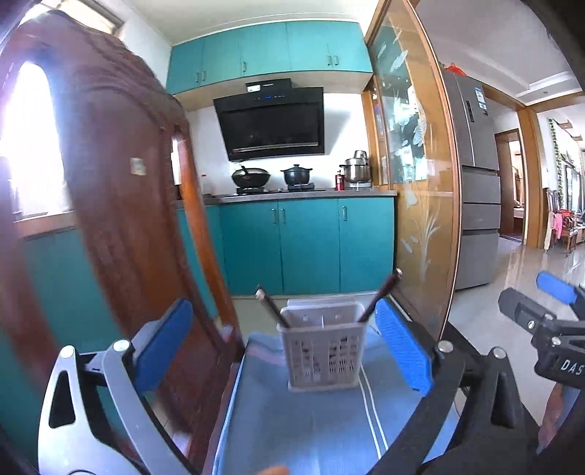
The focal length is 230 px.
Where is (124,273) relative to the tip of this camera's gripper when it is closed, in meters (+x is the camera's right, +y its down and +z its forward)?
(-0.152, 0.002, 0.045)

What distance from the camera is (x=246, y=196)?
1.51 m

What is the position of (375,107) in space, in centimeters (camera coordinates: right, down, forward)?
(82.3, -113.2, 164.8)

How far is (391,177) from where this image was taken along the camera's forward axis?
1.55 metres

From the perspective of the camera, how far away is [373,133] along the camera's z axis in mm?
1797

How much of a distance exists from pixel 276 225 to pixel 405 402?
1358mm

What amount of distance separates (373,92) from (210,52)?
150.9 centimetres

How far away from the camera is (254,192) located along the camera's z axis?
1688mm

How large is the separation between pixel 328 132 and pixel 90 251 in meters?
2.09

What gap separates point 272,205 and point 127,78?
134.1 centimetres

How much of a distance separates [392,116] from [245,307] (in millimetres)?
1739

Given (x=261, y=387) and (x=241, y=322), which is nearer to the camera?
(x=261, y=387)

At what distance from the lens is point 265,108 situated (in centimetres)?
160.6

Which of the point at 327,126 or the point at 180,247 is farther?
the point at 327,126

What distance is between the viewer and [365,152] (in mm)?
1765

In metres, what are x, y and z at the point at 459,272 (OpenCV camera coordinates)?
(1.341, 0.287, 1.310)

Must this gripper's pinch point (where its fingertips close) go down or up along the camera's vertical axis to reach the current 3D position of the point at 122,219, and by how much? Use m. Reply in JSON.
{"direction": "up", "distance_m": 0.051}

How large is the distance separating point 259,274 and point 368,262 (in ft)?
2.63

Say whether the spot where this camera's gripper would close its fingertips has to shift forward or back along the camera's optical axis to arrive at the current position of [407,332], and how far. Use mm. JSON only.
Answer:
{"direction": "back", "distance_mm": 51}

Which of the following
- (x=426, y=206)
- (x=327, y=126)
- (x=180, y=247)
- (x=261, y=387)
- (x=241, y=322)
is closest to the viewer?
(x=180, y=247)

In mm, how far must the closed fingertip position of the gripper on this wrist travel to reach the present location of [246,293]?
1597

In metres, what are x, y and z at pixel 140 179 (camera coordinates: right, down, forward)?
(-0.176, -0.069, 0.232)

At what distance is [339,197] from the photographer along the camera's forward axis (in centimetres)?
148.4

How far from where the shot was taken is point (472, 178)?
1.21 metres

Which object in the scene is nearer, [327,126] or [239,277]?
[239,277]

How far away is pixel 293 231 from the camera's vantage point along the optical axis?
5.073 feet

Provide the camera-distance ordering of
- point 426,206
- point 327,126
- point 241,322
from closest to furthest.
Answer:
point 426,206 < point 241,322 < point 327,126
